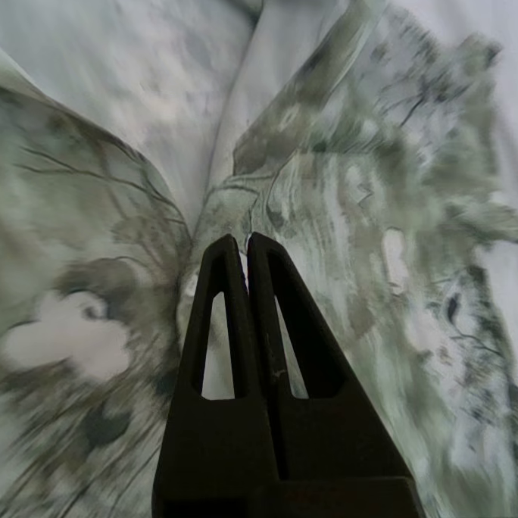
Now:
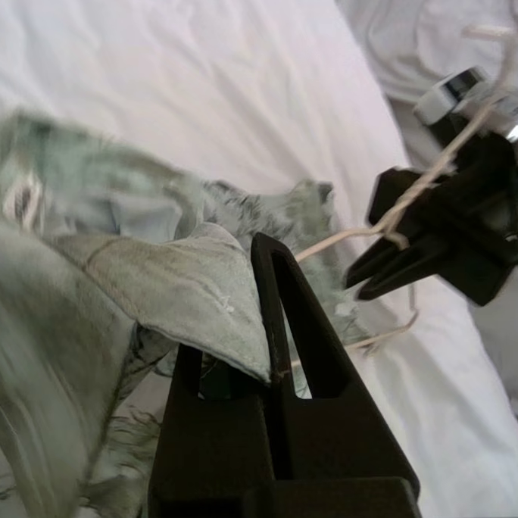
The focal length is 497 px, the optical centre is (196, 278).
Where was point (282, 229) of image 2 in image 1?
[455, 87]
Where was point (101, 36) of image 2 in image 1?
out of view
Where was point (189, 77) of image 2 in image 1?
out of view
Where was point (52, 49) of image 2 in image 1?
out of view
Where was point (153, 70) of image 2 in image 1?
out of view
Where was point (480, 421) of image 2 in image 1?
out of view
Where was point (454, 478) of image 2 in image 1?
out of view
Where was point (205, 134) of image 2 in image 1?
out of view
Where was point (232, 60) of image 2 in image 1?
out of view
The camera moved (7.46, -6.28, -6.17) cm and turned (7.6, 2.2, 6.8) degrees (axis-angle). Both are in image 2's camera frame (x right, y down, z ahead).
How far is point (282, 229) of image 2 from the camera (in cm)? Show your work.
In image 1: (455, 87)
Lens distortion: small
Without the rotation = (455, 87) rotated by (-7.6, -2.2, -6.8) degrees = (402, 136)
Parallax in x = 402 - 282 = 120 px
Pixels from centre = 402 - 196 = 206 px
Depth = (focal length * move right - pixels from centre * move ahead) / parallax = (497 * 7.46 - 206 * (-6.17)) / 120 = (3707.62 - (-1271.02)) / 120 = 4978.64 / 120 = 41.5 cm
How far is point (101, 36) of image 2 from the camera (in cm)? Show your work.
In image 1: out of view, so can't triangulate
Depth: about 43.6 cm
